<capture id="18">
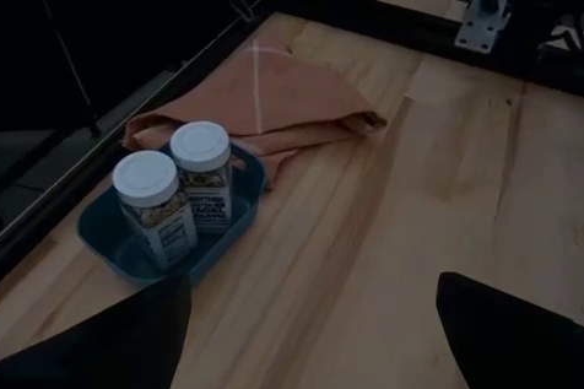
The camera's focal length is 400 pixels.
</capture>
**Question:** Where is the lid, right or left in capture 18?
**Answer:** Left.

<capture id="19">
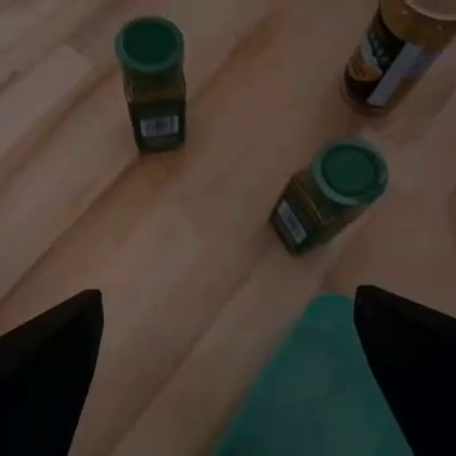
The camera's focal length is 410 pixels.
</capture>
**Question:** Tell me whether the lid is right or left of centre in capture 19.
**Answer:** Left.

